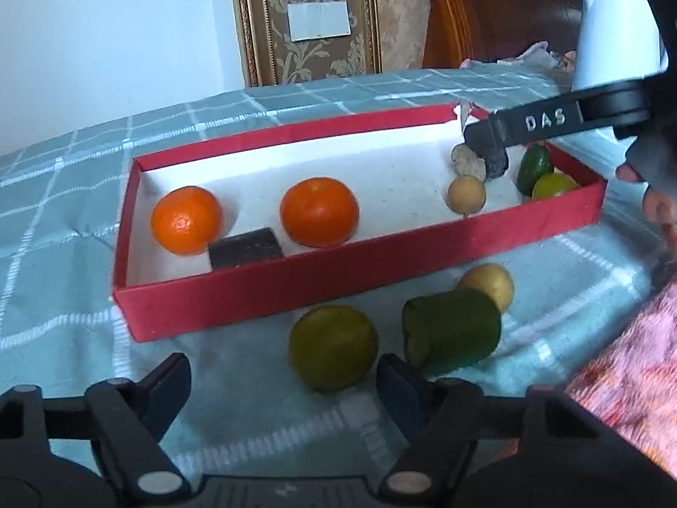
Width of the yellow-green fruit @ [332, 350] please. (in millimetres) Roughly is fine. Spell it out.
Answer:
thirty-four millimetres
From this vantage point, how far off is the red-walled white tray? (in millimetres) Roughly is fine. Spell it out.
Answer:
three hundred fifty-six millimetres
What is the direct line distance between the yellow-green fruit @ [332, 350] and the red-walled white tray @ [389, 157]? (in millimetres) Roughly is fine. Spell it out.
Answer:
two hundred forty-nine millimetres
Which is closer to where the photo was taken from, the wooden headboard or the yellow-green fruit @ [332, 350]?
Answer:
the yellow-green fruit
